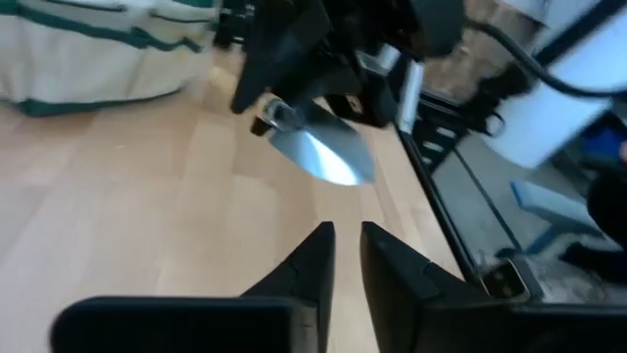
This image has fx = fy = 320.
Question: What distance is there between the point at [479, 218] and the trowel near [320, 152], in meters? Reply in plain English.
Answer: The segment joining the point at [479, 218] and the trowel near [320, 152] has a length of 2.205 meters.

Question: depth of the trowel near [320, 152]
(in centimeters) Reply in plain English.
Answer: Relative to the camera, the trowel near [320, 152] sits at a depth of 19.9 centimeters.

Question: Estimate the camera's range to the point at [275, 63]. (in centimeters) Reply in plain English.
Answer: The camera sees the point at [275, 63] at a depth of 18.3 centimeters.

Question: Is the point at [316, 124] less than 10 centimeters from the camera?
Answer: no

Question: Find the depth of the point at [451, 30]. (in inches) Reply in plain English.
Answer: In camera coordinates, the point at [451, 30] has a depth of 7.3 inches.

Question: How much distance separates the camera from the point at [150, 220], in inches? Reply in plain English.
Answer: Seen from the camera, the point at [150, 220] lies at a depth of 10.6 inches.

